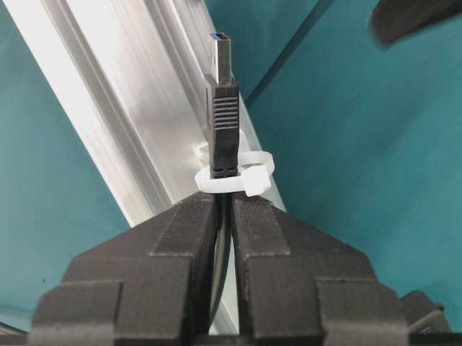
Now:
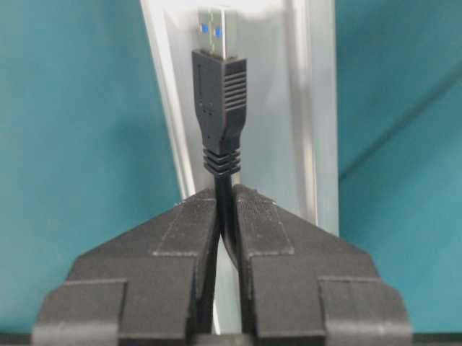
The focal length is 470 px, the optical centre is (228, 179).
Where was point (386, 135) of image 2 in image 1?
[275, 22]
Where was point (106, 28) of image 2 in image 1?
out of view
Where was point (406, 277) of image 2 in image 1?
[369, 184]
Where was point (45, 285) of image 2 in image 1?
out of view
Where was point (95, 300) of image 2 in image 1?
on the gripper
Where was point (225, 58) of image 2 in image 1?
moved
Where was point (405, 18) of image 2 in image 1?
out of view
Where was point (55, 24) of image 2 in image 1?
out of view
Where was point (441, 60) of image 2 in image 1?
out of view
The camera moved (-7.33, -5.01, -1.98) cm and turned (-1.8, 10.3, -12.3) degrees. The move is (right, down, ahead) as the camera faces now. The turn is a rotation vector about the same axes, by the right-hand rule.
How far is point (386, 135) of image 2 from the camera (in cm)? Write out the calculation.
Same point in image 1: (275, 22)
Lens distortion: small
Corrected for the turn = (275, 22) rotated by (1.8, -10.3, 12.3) degrees = (225, 12)
Disparity in x = 225 − 386 = -161 px
Pixels from centre = 225 − 228 = -3 px
Depth = (focal length × move right − pixels from centre × move ahead) ÷ disparity = (470 × (-7.33) − (-3) × (-1.98)) ÷ (-161) = (-3445.1 − 5.94) ÷ (-161) = -3451.04 ÷ (-161) = 21.4 cm
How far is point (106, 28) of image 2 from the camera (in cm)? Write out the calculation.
Same point in image 1: out of view, so can't triangulate
Depth ≈ 16.1 cm
